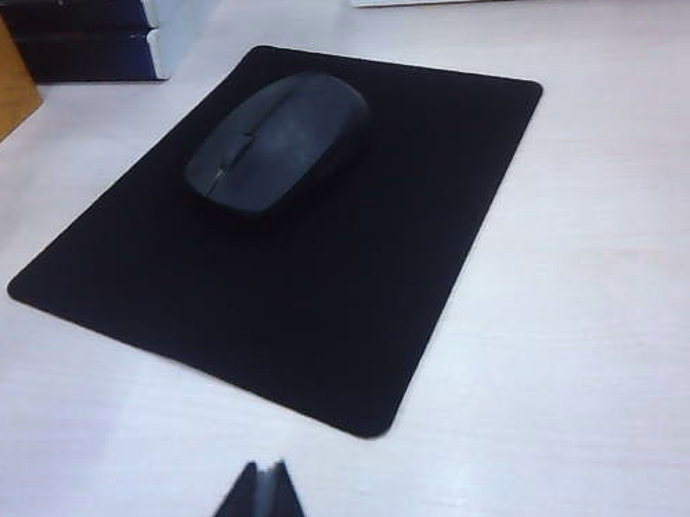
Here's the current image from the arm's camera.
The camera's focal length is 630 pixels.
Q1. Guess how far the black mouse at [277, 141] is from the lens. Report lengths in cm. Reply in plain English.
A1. The distance from the camera to the black mouse at [277, 141] is 28.0 centimetres.

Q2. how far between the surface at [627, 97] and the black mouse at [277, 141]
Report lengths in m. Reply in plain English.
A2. distance from the surface at [627, 97] to the black mouse at [277, 141] is roughly 0.183 metres

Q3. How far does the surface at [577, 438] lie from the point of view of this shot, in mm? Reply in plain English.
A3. Measured from the camera, the surface at [577, 438] is 206 millimetres away.

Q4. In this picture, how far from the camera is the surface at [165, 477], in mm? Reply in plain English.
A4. Looking through the camera, the surface at [165, 477] is about 210 millimetres away.

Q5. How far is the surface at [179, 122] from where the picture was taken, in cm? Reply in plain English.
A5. The camera sees the surface at [179, 122] at a depth of 35.0 centimetres.

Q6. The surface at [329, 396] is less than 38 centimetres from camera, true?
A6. Yes

